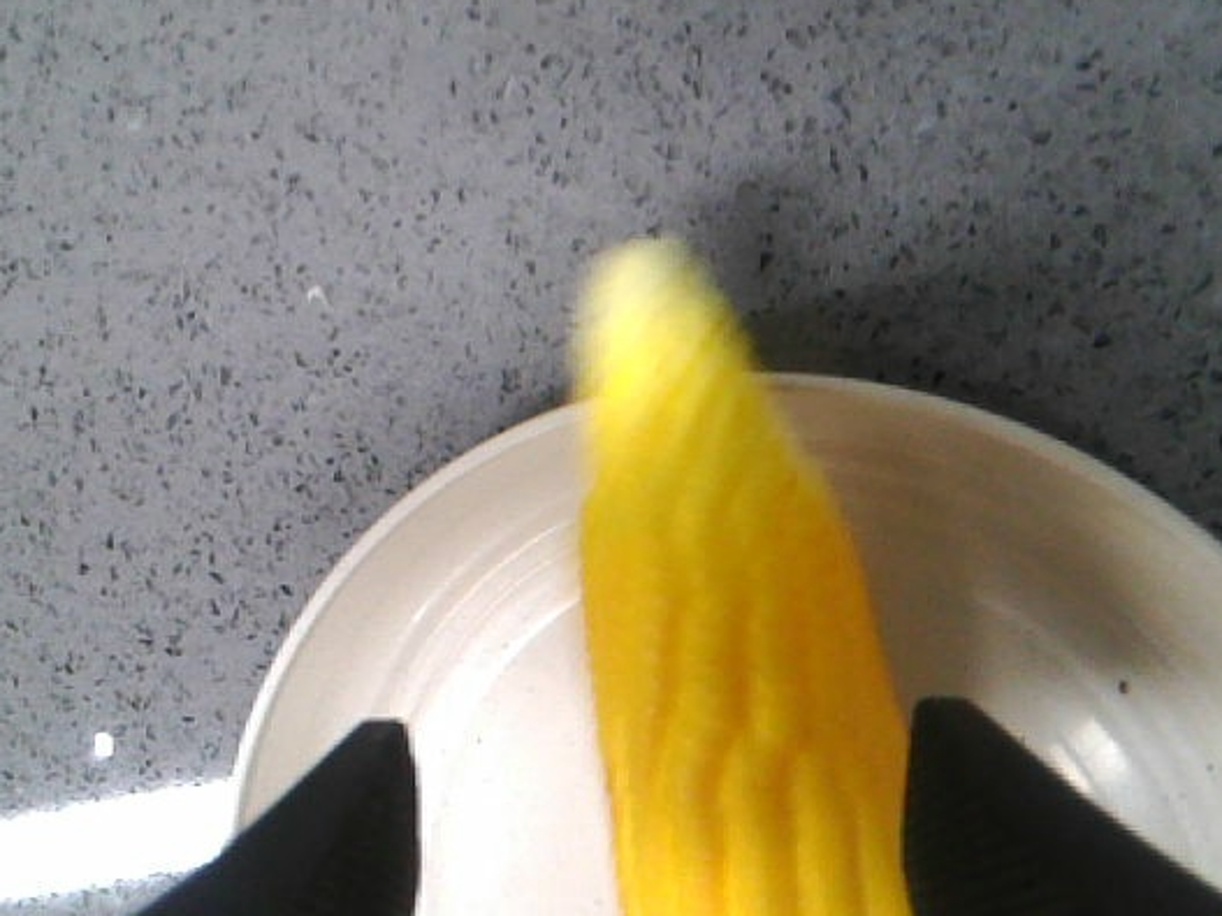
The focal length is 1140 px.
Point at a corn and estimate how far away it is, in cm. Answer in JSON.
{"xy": [750, 724], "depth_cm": 15.2}
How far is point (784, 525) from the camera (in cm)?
15.6
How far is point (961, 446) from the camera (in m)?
0.171
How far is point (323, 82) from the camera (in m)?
0.223
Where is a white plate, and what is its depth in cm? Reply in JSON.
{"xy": [1044, 592], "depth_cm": 17.9}
